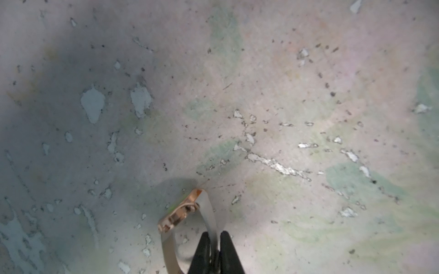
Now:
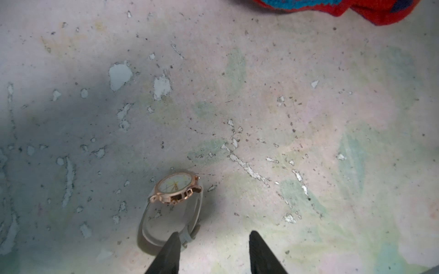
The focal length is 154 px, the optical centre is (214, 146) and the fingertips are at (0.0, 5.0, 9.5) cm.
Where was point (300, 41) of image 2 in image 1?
out of view
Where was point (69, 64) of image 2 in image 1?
[43, 110]
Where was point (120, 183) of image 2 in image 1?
[137, 217]
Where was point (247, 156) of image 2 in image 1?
[271, 150]
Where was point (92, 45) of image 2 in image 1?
[53, 80]
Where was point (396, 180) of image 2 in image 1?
out of view
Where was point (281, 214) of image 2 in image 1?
[334, 210]
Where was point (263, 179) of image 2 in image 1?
[300, 173]
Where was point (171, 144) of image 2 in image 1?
[174, 163]
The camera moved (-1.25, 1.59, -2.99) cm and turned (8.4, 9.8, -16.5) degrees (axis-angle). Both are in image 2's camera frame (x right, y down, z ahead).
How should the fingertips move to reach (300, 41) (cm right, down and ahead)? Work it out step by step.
Same point in image 1: out of view, so can't triangulate
Depth ~ 12.4 cm
Right of the camera ~ 6.9 cm
Down from the camera ~ -8.0 cm
Offset = (right, down, depth) - fingertips = (6.9, -8.0, 12.4) - (0.0, 5.0, 9.5) = (6.9, -13.0, 2.9) cm
Would closing now pinch that exact spot? no
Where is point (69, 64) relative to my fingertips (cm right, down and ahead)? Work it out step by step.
Same point in image 1: (43, 110)
Lens distortion: small
With the camera's turn undone = (43, 110) rotated by (-8.4, -9.8, 16.5) degrees = (2, 68)
Shift in x = 2 - 69 = -67 px
Pixels from centre = 2 - 214 = -212 px
Depth = (focal length * move right - pixels from centre * move ahead) / shift = (154 * (-1.25) - (-212) * (-2.99)) / (-67) = (-192.5 - 633.88) / (-67) = -826.38 / (-67) = 12.3 cm
Right of the camera ~ -11.6 cm
Down from the camera ~ -6.3 cm
Offset = (right, down, depth) - fingertips = (-11.6, -6.3, 12.3) - (0.0, 5.0, 9.5) = (-11.6, -11.3, 2.8) cm
Would closing now pinch that exact spot? no
